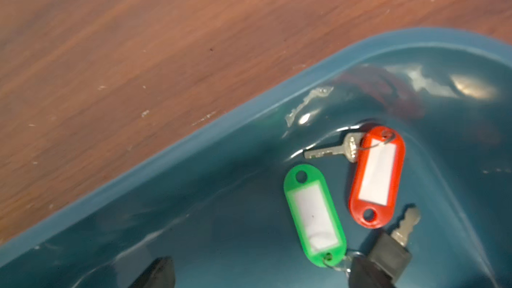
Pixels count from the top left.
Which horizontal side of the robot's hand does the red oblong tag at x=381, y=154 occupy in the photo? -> right
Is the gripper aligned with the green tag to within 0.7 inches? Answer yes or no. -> no
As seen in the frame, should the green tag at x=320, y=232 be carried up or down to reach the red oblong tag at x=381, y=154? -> up
